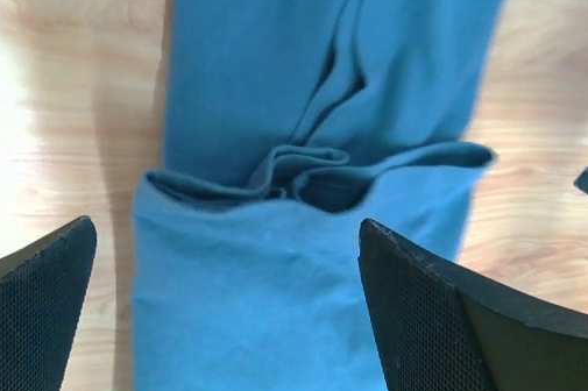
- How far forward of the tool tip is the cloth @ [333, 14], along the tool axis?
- That'd be 12.1 centimetres.
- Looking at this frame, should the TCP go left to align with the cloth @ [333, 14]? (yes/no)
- no
